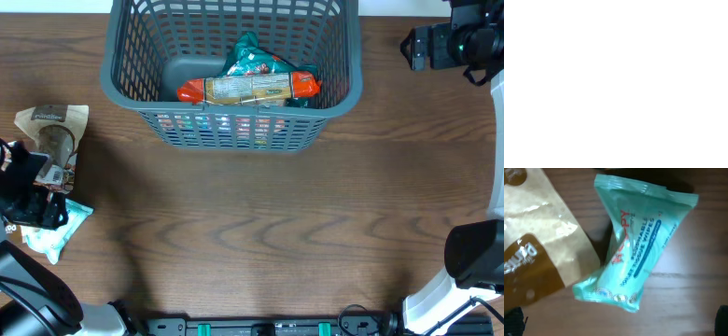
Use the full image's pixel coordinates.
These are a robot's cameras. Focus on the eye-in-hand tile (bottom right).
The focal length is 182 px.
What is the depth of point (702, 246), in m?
0.18
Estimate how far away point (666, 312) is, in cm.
22.7
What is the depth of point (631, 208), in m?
0.13
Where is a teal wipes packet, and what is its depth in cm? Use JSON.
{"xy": [636, 247], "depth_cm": 13.3}
